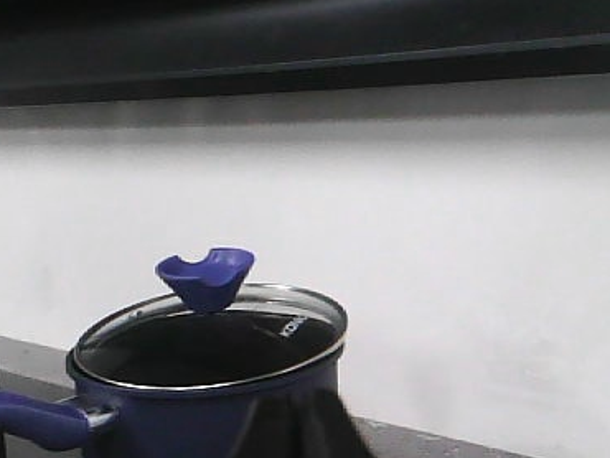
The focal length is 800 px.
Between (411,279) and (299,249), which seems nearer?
(411,279)

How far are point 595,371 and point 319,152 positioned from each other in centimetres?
30.6

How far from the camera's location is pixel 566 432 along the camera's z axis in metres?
0.652

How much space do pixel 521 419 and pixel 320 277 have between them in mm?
222

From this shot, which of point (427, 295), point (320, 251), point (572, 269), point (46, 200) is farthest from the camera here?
point (46, 200)

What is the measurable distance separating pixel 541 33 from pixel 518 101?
3.08 inches

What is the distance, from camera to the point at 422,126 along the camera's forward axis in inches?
27.01

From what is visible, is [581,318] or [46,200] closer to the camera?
[581,318]

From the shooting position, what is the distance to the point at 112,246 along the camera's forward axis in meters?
0.941

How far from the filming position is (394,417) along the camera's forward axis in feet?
2.444

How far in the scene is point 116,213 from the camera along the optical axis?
93.0 centimetres

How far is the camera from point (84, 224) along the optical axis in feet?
3.170

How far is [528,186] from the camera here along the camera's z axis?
0.639m

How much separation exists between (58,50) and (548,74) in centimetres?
54.9

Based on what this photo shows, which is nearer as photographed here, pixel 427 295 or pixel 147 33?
pixel 427 295

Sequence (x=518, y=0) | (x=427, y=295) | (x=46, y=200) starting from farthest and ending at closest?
(x=46, y=200) → (x=427, y=295) → (x=518, y=0)

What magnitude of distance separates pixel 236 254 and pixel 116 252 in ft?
1.547

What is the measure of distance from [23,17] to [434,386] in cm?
60.3

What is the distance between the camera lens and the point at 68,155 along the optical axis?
38.00 inches

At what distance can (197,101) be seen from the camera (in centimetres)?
83.5

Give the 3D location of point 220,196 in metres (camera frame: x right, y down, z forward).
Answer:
(-0.088, -0.033, 0.832)

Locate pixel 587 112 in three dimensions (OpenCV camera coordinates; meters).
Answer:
(0.211, -0.087, 0.605)

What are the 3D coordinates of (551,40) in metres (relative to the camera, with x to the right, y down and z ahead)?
(0.167, -0.128, 0.550)
